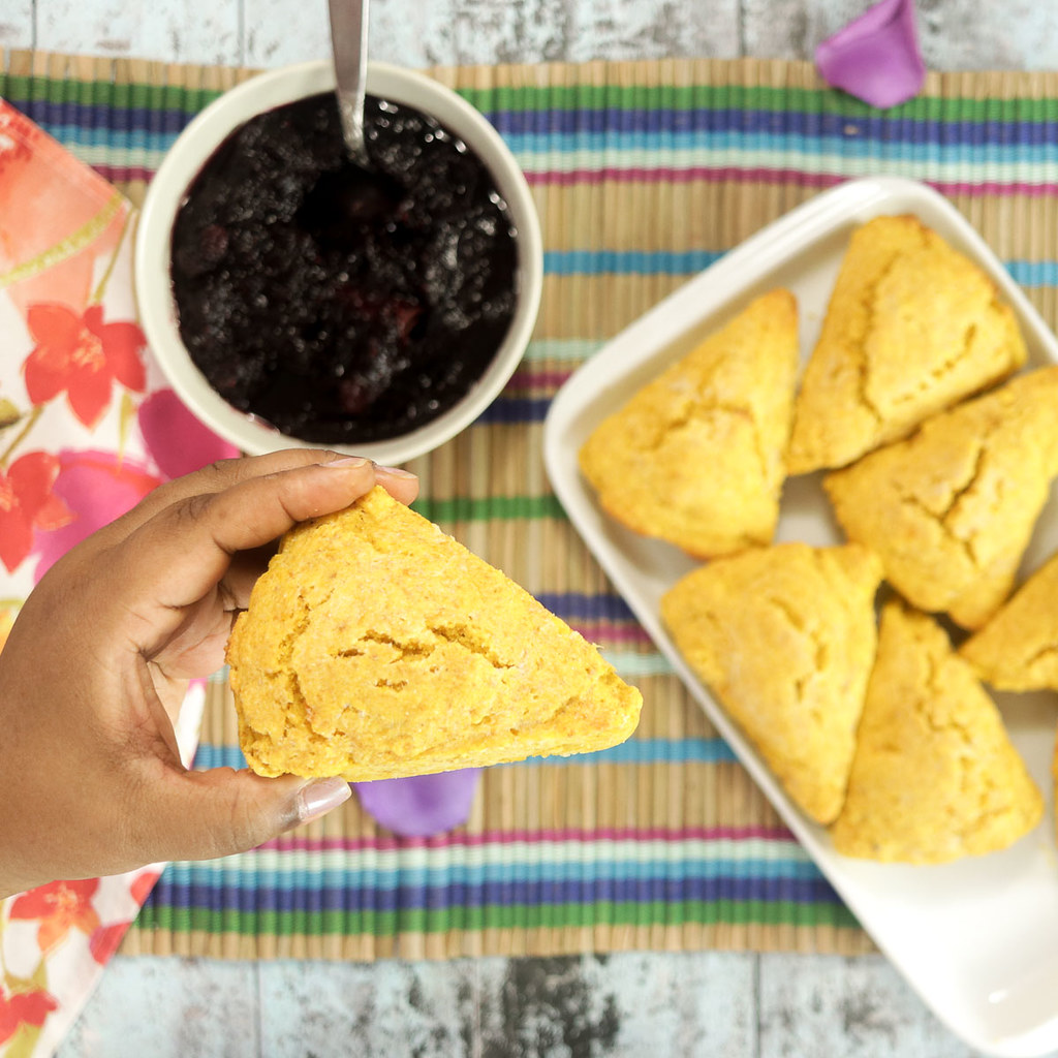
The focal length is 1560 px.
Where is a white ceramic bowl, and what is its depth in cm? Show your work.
Location: (203, 151)
Edge pixels: (135, 269), (538, 227)
Apparent size = sqrt((538 - 135)^2 + (269 - 227)^2) = 405 px
Physical size: about 12.5 cm
Distance from the camera = focal length * physical size / apparent size = 1560 * 12.5 / 405 = 48.1 cm
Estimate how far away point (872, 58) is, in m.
0.567
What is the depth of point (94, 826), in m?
0.409
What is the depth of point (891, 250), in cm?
53.9
